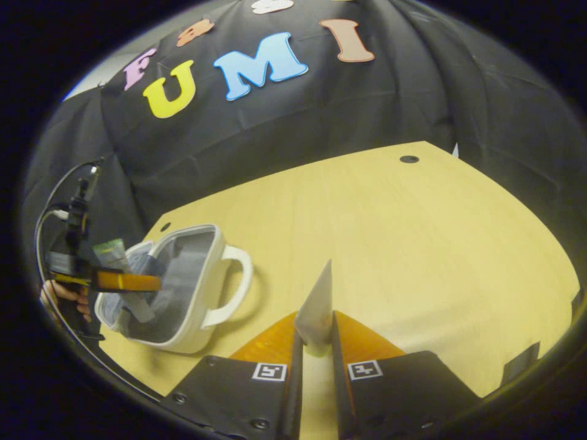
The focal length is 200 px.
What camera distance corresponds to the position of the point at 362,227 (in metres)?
0.328

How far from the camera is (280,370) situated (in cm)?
6.1

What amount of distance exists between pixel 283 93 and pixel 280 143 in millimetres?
241

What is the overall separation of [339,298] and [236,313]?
6.23 inches

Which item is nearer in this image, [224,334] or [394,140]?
[224,334]

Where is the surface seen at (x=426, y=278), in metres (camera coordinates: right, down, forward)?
(0.174, 0.088, 0.205)

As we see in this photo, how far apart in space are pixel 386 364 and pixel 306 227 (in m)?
0.331

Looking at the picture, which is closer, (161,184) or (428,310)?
(428,310)

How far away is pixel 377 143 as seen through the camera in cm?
69.9

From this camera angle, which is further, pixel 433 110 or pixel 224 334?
pixel 433 110

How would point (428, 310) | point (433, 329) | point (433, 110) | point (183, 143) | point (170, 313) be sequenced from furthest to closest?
point (183, 143) → point (433, 110) → point (170, 313) → point (428, 310) → point (433, 329)

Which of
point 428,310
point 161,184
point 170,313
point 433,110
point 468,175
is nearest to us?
point 428,310

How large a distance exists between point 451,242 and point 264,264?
1.037 feet

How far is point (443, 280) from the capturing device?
0.190 metres

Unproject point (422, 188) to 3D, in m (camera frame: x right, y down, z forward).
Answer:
(0.277, -0.081, 0.354)

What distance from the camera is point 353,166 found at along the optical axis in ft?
1.757

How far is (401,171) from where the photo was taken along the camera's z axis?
0.436m

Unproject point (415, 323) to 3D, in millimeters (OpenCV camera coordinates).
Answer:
(138, 137, 164)

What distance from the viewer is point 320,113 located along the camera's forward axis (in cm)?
65.4

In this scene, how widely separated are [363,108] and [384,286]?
735 mm

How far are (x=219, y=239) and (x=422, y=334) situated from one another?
0.338m

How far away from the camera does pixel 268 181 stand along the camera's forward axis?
2.066 ft

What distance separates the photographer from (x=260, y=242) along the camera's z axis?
0.387m
